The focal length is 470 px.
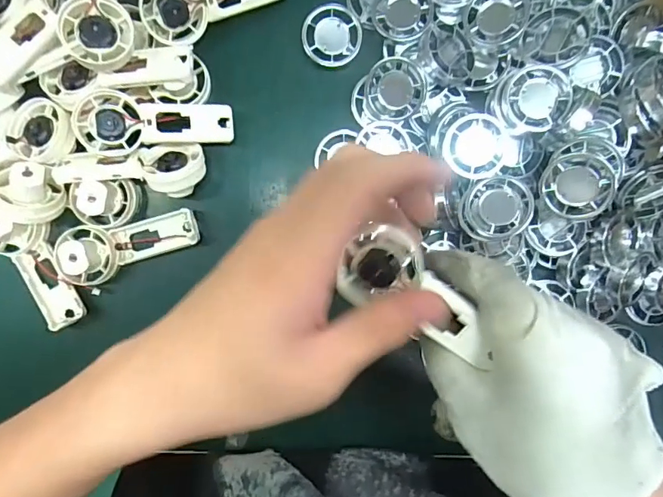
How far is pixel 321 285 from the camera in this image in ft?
0.570

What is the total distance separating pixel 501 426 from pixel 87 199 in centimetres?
26.2

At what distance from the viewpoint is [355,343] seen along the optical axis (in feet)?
0.587

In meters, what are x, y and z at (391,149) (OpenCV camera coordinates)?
(0.040, -0.065, 0.306)

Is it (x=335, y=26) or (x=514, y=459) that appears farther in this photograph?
(x=335, y=26)

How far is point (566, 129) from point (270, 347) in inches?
8.18

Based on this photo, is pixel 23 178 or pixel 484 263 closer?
pixel 484 263

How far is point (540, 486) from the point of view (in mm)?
196

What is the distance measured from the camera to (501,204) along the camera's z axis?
0.940 feet

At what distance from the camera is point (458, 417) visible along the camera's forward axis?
8.50 inches

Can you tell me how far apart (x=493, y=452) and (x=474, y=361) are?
3.9 centimetres

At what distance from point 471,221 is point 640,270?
0.398 feet

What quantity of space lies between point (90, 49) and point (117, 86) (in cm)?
2.5

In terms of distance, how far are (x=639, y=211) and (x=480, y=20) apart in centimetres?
16.4

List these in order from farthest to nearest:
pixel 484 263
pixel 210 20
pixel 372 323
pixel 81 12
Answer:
pixel 210 20 > pixel 81 12 > pixel 484 263 > pixel 372 323

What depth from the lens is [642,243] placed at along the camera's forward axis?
1.022 ft

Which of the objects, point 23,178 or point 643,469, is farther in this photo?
point 23,178

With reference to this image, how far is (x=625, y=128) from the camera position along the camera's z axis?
0.267 metres

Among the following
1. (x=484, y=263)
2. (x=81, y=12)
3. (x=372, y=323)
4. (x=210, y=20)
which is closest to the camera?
(x=372, y=323)

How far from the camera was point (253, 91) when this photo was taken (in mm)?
313

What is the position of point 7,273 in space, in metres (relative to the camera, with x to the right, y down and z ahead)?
(-0.213, 0.016, 0.305)

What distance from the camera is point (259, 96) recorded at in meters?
0.314

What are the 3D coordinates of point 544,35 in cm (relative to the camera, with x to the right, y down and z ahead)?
(12.9, -12.9, 28.3)
